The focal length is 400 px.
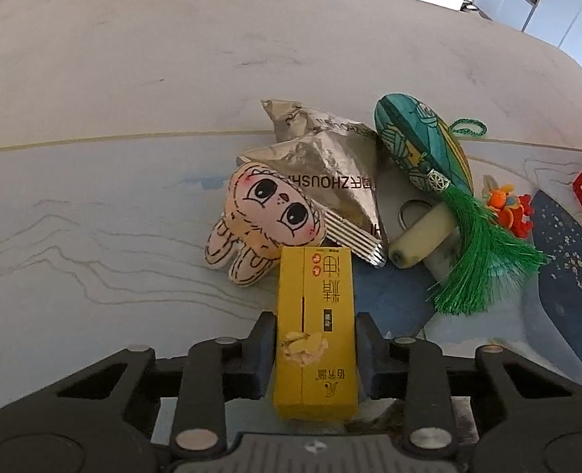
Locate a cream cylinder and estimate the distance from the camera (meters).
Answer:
(420,239), 0.203 meters

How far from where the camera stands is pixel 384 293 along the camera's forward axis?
205 millimetres

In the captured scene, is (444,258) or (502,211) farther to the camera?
(502,211)

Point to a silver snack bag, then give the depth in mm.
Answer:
[324, 170], 200 mm

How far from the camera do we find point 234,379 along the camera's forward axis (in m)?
0.100

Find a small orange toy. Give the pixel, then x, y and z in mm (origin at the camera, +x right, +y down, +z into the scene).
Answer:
[511,207], at (148, -19, 241)

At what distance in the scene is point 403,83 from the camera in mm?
326

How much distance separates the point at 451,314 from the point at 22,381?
8.77 inches

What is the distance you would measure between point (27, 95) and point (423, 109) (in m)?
0.289

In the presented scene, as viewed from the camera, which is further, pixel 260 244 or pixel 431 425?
pixel 260 244

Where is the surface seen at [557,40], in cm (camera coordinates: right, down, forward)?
(160.1, -119.3, 181.7)

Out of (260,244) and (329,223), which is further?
(329,223)

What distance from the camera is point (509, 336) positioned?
201mm

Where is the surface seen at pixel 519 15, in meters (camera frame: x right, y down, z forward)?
(1.507, -1.477, 2.055)

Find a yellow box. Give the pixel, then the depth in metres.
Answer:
(315, 330), 0.145 metres

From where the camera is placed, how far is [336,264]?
16.2 cm

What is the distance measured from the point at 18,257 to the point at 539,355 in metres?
0.300

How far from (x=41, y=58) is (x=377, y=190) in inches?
11.98

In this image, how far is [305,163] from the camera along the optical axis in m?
0.200

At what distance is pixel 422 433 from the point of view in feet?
0.195

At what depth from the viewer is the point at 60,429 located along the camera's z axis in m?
0.059
